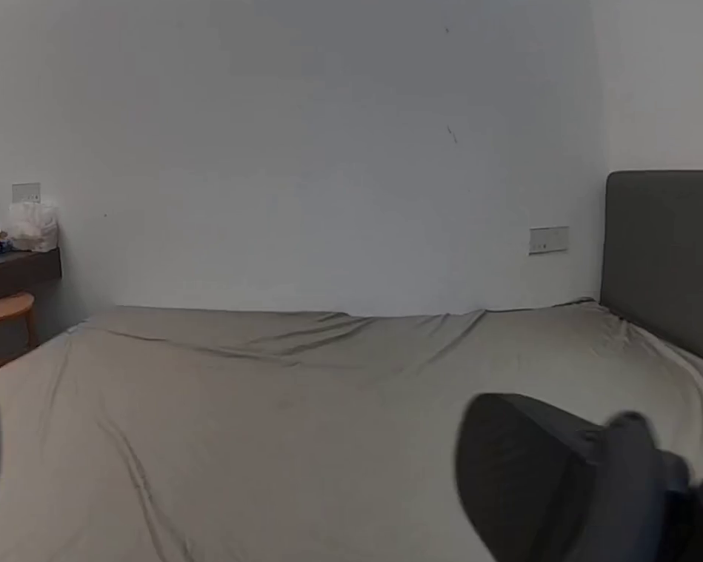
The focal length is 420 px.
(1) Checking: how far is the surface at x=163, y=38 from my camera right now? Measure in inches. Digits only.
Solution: 52.2
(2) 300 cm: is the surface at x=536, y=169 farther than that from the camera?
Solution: No
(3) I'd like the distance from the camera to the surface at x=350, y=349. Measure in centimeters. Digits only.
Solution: 127.5
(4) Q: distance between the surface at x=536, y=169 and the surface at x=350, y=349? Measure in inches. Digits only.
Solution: 37.1
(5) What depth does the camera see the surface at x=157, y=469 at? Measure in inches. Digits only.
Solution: 26.5
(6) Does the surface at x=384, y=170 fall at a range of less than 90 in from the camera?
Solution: Yes
